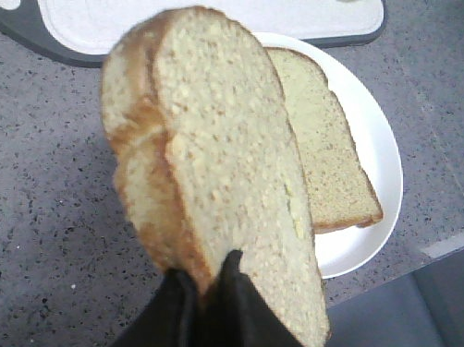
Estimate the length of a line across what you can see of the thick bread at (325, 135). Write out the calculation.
True span ≈ 12.9 cm
Endpoints: (305, 56), (349, 225)
Apparent span = √((349 − 305)² + (225 − 56)²) = 175 px
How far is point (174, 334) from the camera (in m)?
0.086
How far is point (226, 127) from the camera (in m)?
0.139
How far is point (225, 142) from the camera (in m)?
0.136
